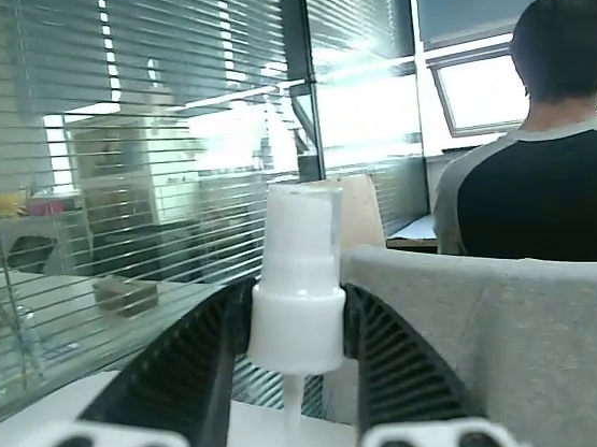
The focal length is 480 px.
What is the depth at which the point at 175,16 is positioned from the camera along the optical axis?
3.341 ft

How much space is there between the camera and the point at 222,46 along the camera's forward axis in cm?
112.7

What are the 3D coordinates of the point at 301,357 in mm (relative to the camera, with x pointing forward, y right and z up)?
(123, 1, -34)

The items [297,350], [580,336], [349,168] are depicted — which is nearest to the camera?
[297,350]

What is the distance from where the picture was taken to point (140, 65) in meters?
0.939

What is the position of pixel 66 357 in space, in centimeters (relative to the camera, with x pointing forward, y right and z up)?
(79.3, -37.2, -21.5)

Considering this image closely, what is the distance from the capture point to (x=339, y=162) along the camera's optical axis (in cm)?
153.7

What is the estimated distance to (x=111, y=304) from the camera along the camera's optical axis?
0.868 meters

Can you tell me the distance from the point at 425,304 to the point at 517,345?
0.098 m

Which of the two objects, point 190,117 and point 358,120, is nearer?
point 190,117

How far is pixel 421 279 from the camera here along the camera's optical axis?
1.717 feet

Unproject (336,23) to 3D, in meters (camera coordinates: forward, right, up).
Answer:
(1.564, 0.122, 0.650)

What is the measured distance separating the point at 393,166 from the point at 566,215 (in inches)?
46.85

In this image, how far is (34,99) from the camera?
77.2cm

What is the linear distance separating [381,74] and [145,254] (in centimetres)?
126.1

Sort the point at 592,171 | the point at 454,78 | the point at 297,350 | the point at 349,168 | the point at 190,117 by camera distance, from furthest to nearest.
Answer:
1. the point at 454,78
2. the point at 349,168
3. the point at 190,117
4. the point at 592,171
5. the point at 297,350

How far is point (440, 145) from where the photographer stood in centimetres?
236.5

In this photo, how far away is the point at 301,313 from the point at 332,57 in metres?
1.523

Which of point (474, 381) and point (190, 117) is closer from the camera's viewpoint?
point (474, 381)

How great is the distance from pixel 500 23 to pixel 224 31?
1582 millimetres

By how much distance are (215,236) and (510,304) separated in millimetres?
717

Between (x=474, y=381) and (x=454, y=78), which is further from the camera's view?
(x=454, y=78)

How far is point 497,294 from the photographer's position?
0.483 meters
